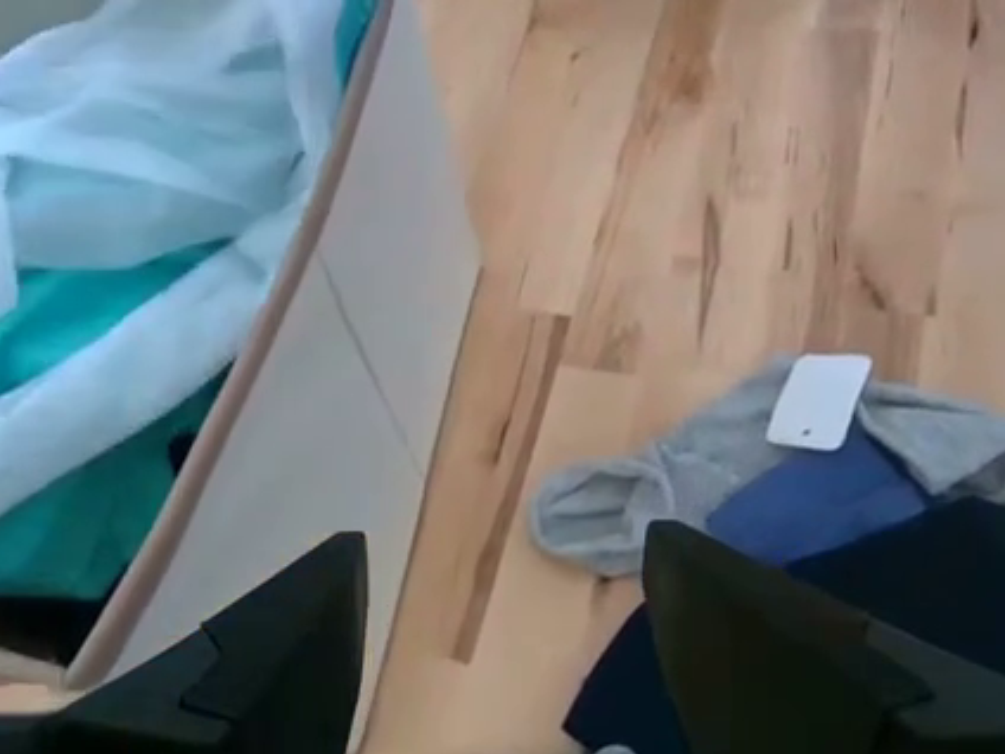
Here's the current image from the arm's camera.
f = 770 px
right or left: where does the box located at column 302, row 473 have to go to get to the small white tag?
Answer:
Right.
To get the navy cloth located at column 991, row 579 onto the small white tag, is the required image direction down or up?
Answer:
Up.
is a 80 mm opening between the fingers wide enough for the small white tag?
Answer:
Yes.
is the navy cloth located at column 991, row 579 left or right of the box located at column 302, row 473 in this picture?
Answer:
Right.
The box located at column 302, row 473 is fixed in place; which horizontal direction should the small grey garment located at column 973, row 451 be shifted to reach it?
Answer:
Left.
